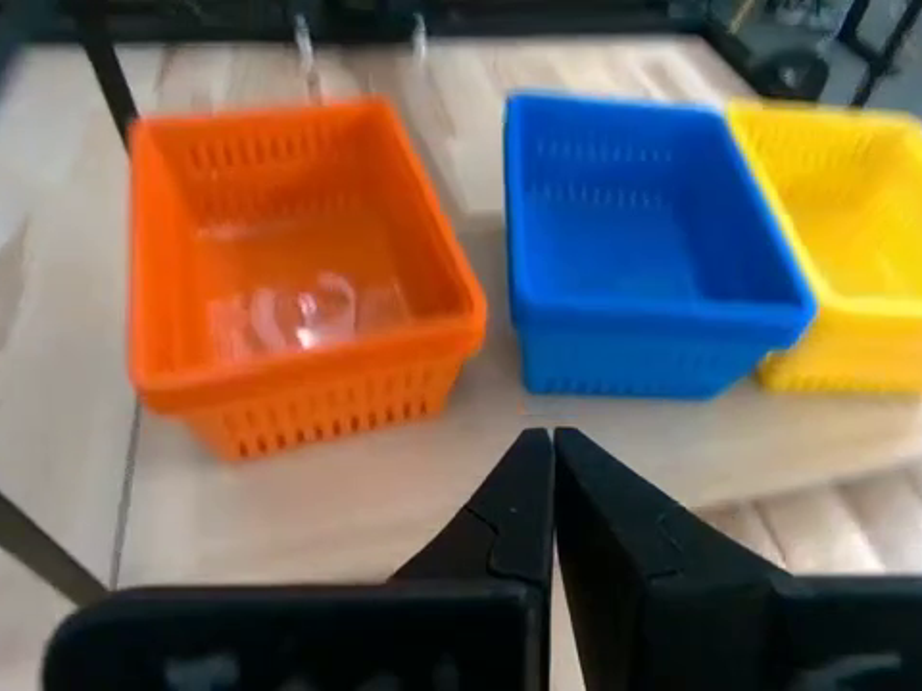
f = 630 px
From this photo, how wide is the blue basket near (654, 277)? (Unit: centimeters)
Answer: About 11.4 cm.
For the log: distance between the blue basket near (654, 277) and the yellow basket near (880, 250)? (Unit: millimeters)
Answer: About 137 mm.
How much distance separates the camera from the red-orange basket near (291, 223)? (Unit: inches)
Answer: About 12.8 in.
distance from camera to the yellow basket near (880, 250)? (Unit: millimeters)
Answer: About 348 mm.
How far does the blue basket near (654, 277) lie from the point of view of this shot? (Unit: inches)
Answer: About 12.7 in.
